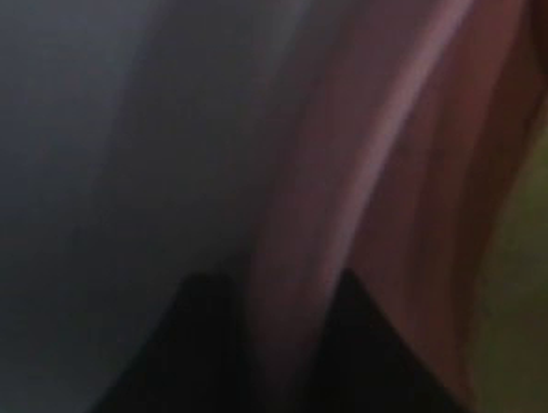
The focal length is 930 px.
Please tell me the depth of pixel (372, 84) as seen from the camera.
(A) 9 cm (B) 14 cm (C) 6 cm
-> (A)
Report the depth value at pixel (116, 395).
(A) 4 cm (B) 6 cm (C) 9 cm (D) 14 cm
-> (C)
From the camera's point of view, is pixel (404, 47) or pixel (136, 343) farther away?
(A) pixel (404, 47) (B) pixel (136, 343)
-> (B)
Let me know the depth of pixel (225, 25).
(A) 23 cm (B) 12 cm
-> (B)
